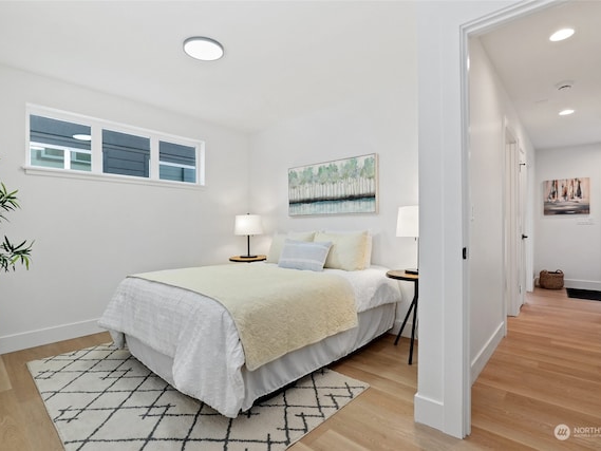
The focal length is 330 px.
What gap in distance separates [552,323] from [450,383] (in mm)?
2681

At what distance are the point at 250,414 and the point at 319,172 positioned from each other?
2.76 meters

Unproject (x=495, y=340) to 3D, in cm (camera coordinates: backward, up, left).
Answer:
(-289, -101, -171)

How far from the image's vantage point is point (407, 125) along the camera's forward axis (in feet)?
10.7

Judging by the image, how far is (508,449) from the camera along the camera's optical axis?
159cm

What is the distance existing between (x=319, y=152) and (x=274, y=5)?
1995 mm

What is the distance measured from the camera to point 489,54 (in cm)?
252

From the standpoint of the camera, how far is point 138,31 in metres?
2.35

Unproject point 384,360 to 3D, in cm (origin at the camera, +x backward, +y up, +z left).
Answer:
(-263, -109, -68)

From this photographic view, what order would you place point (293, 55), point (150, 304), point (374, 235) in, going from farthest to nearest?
point (374, 235), point (293, 55), point (150, 304)

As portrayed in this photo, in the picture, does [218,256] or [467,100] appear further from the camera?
[218,256]

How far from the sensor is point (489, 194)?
8.55ft

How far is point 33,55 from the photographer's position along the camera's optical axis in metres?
2.67

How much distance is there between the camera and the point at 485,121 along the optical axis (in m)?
2.49

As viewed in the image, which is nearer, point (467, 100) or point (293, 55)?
point (467, 100)

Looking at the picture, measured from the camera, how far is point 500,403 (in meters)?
1.99

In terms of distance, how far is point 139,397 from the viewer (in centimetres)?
205

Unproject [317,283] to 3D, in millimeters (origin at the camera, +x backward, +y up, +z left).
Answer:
(-2423, -432, -124)

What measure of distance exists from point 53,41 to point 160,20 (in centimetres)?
97

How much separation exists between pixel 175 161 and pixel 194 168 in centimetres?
27

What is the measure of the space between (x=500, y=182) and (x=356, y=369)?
6.78 ft

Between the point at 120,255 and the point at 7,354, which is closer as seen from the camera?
the point at 7,354

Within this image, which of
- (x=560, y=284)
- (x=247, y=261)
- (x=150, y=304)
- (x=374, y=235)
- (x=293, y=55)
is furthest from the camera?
(x=560, y=284)
